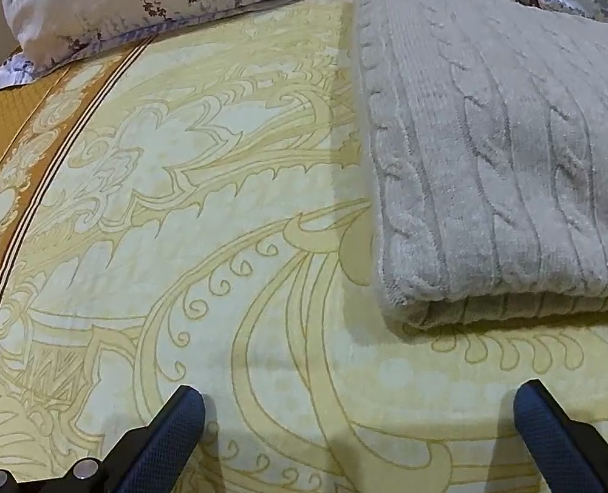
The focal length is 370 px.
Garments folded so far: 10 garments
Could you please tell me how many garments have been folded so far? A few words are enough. 10 garments
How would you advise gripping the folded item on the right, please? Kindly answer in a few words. Gently, without snagging it
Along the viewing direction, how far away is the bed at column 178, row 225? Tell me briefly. Maybe 15.3 cm.
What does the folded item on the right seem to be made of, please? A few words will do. Soft knitted yarn
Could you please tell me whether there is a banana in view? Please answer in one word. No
